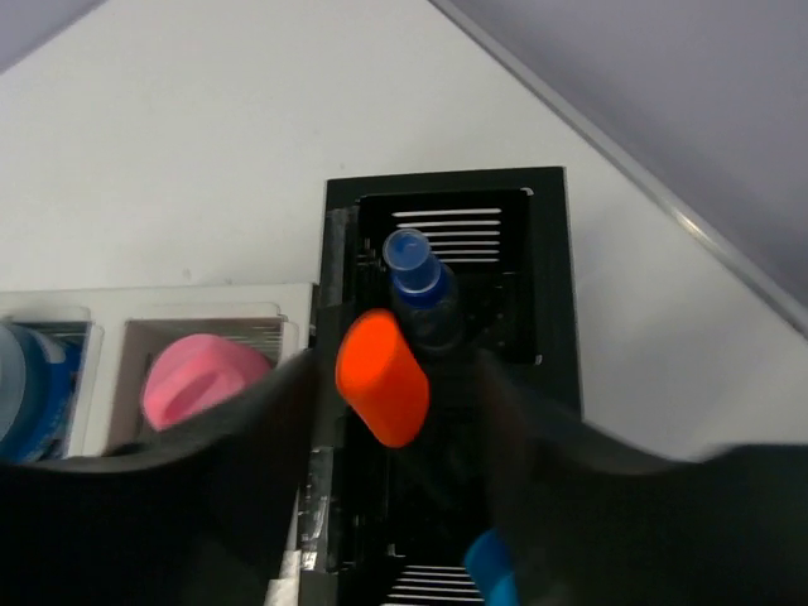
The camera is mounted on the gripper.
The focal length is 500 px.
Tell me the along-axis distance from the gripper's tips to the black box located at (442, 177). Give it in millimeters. I'd say 102 mm.
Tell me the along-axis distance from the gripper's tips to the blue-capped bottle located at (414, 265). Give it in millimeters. I'd say 47 mm.
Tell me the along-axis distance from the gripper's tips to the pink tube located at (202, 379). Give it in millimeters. I'd say 12 mm.
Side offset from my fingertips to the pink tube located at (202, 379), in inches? About 2.8 in left, I think.
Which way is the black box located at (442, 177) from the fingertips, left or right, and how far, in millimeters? From here, 17 mm right.
